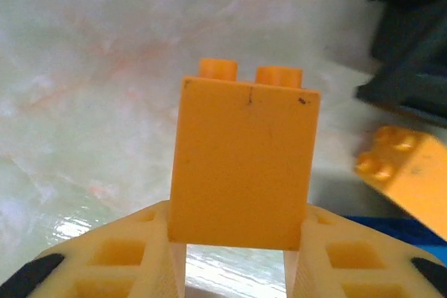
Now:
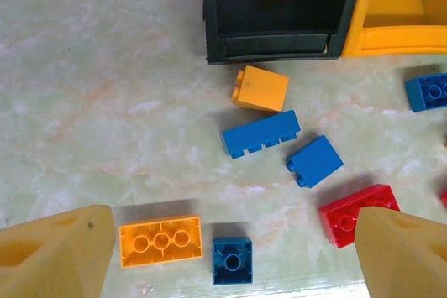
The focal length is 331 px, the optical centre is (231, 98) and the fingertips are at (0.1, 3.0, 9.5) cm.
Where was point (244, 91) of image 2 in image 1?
[402, 179]
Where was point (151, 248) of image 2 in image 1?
out of view
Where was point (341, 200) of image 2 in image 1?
out of view
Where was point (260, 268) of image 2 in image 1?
out of view
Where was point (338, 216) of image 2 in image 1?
out of view
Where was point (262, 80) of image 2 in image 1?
[443, 173]
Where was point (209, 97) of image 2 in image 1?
[318, 141]
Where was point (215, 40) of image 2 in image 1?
[409, 75]
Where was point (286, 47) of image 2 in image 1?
out of view
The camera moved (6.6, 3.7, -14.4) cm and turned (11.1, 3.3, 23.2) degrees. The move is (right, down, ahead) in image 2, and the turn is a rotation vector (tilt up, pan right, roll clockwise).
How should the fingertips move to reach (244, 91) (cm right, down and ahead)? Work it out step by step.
Match in image 1: (402, 179)
Lens distortion: small
Without the rotation = (402, 179) rotated by (-11.1, -3.3, -23.2) degrees = (417, 172)
Disparity in x = 417 − 244 = 173 px
Pixels from centre = 417 − 231 = 186 px
Depth = (focal length × move right − pixels from centre × move ahead) / disparity = (331 × 6.6 − 186 × (-14.4)) / 173 = (2184.6 − (-2678.4)) / 173 = 4863 / 173 = 28.1 cm
Right of the camera = (x − centre x) × depth / focal length = (244 − 231) × 28.1 / 331 = 1.1 cm
Down from the camera = (y − centre y) × depth / focal length = (91 − 98) × 28.1 / 331 = -0.6 cm
Offset = (right, down, depth) − fingertips = (1.1, -0.6, 28.1) − (0.1, 3.0, 9.5) = (1.0, -3.6, 18.6) cm
Between the fingers? no
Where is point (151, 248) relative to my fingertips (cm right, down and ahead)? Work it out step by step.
Match in image 1: out of view, so can't triangulate
Depth ≈ 26.4 cm
Right of the camera = (x − centre x) × depth / focal length = (151 − 231) × 26.4 / 331 = -6.4 cm
Down from the camera = (y − centre y) × depth / focal length = (248 − 98) × 26.4 / 331 = 12.0 cm
Offset = (right, down, depth) − fingertips = (-6.4, 12.0, 26.4) − (0.1, 3.0, 9.5) = (-6.5, 9.0, 16.9) cm
Between the fingers? no
